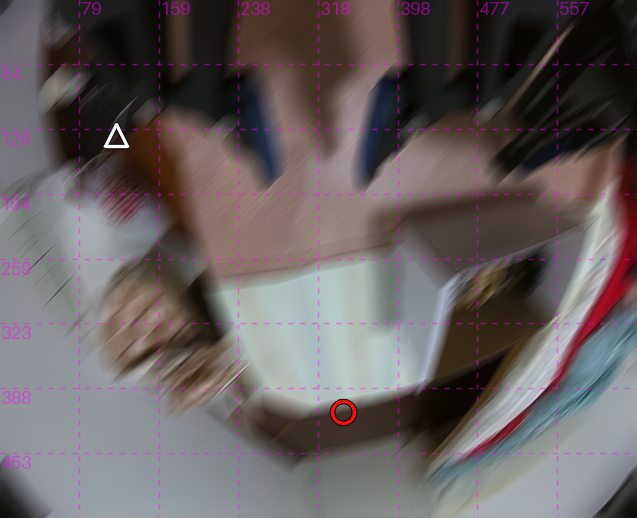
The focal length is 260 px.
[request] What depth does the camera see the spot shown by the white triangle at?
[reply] approx. 43 cm
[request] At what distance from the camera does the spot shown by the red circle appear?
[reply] approx. 128 cm
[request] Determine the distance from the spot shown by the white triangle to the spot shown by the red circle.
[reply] approx. 158 cm
